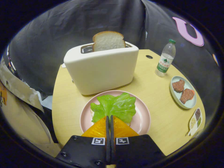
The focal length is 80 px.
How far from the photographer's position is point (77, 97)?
262mm

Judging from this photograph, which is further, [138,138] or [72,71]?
[72,71]

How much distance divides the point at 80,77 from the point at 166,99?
328 millimetres

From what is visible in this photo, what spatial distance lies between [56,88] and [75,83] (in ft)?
0.604

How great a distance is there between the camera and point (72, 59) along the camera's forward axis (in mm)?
143

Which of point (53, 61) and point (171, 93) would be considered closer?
point (171, 93)

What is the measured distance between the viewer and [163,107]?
23.0 centimetres

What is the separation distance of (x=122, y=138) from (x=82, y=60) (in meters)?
0.170

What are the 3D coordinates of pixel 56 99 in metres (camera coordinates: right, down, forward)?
(-0.234, 0.070, 0.252)

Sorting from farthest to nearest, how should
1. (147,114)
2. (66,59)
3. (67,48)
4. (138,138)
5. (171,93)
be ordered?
(67,48), (171,93), (147,114), (66,59), (138,138)

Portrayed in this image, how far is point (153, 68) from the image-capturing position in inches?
15.21

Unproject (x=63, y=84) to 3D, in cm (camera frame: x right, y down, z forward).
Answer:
(-22.6, -0.3, 30.9)

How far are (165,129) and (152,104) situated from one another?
12.9 cm

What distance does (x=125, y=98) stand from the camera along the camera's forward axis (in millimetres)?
165

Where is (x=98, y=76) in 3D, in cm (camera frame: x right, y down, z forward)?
(-3.6, -2.3, 20.4)

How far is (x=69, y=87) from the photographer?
29.4 cm

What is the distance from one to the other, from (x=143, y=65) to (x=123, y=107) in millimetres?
348

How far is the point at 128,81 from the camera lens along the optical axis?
11.15 inches

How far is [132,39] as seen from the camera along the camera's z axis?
0.624 m

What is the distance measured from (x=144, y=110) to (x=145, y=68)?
27.2cm

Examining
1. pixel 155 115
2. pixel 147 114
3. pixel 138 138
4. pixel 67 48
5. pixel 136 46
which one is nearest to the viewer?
pixel 138 138

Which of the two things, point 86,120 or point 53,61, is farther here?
point 53,61

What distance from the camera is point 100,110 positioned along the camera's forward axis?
0.488ft
